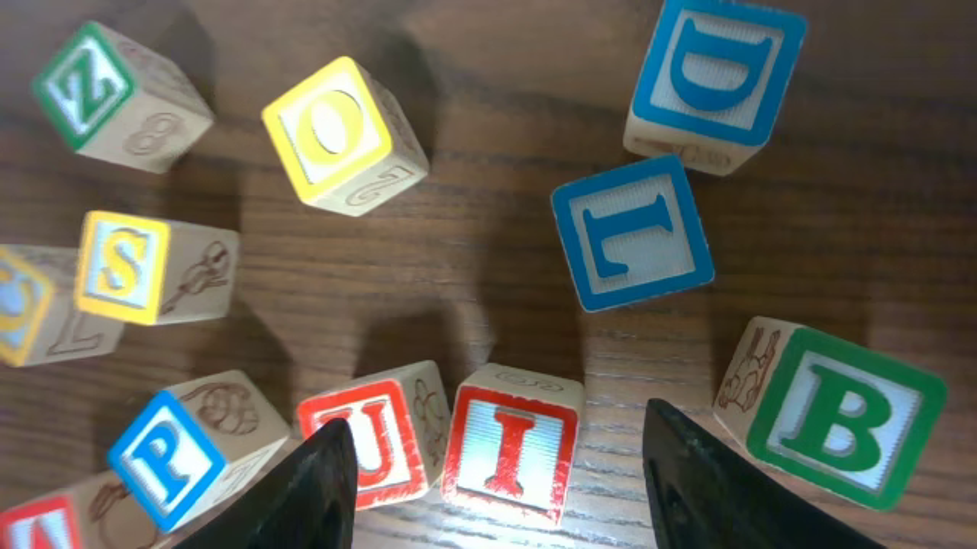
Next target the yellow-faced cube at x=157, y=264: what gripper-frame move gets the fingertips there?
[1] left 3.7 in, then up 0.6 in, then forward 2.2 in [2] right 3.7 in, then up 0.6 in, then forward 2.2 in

[1]

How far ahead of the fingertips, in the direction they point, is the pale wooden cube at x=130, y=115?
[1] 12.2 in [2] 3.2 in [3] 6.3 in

[2]

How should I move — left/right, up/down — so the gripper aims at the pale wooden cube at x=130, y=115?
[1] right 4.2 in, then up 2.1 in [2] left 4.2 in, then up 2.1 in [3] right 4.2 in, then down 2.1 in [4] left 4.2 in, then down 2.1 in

[2]

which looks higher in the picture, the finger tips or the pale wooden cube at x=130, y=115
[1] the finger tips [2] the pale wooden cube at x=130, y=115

[2]

